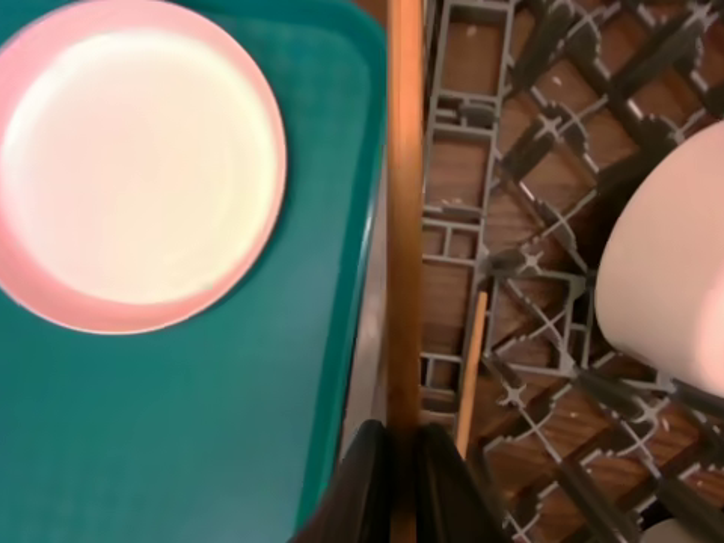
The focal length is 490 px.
Q: Give me the depth of the chopstick at x=403, y=181. [mm] Roughly is fine. Don't use digits.
A: eighty-three millimetres
Q: From where the camera is, is the point at x=711, y=344 the more distant one compared to the dish rack at x=557, y=198? True or false?
A: false
Q: distance between the point at x=82, y=213 and the teal tray at x=151, y=439, in mm? Roughly is fine. Don't use digits.
A: one hundred thirty-seven millimetres
Q: Give me the depth of the point at x=522, y=423. [mm] Roughly is fine. Don't use digits.
A: two hundred fifty-seven millimetres
